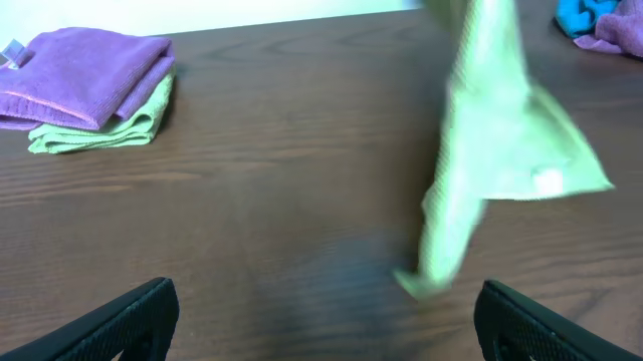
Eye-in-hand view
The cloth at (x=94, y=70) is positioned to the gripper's left.
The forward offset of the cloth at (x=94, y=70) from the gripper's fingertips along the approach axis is 11 in.
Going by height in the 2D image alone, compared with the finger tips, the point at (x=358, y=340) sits lower.
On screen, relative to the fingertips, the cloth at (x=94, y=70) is higher.
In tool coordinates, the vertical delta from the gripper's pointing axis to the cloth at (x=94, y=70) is 1 in up.
